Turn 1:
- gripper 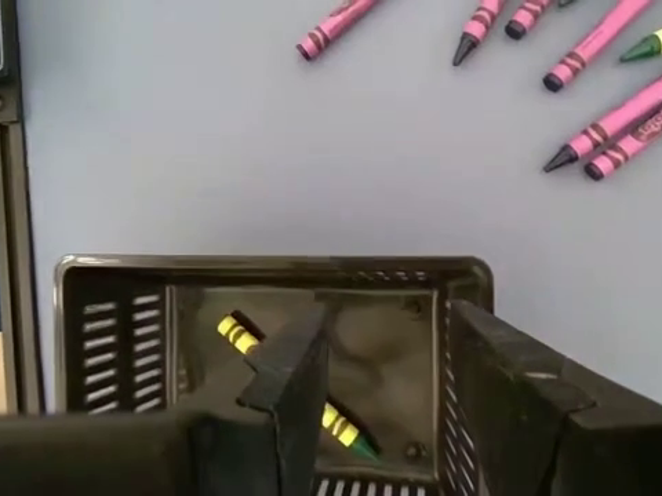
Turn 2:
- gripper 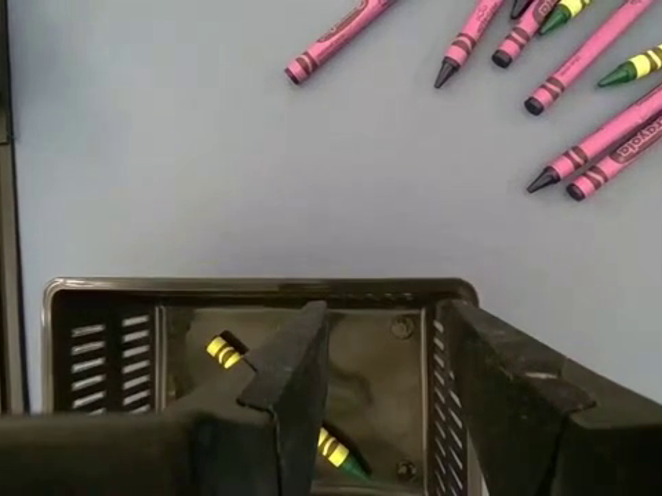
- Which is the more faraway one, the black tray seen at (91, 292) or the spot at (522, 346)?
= black tray seen at (91, 292)
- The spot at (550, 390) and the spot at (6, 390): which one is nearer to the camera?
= spot at (550, 390)
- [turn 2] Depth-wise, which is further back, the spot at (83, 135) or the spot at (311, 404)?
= spot at (83, 135)
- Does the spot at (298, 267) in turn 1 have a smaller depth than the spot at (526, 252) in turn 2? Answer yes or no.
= Yes.
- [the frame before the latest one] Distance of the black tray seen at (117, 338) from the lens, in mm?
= 193
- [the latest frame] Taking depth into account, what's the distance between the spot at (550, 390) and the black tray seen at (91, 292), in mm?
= 164
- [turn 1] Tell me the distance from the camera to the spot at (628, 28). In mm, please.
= 173
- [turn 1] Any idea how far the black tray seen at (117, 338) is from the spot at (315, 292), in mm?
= 85
